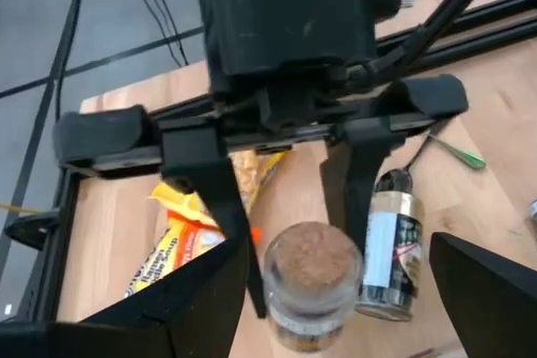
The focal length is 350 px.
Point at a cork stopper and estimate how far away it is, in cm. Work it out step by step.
Pixel: (315, 251)
Edge pixels: (280, 272), (350, 240)
Span in pixels = √((350 - 280)² + (272 - 240)²) = 77 px
Physical span ≈ 3.0 cm
Distance from the camera = focal length × physical span / span in pixels = 350 × 3.0 / 77 = 13.6 cm
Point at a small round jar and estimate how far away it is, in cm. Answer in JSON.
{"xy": [313, 273], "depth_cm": 12.9}
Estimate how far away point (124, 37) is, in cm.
228.9
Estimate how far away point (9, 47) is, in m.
2.545
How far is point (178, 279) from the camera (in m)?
0.074
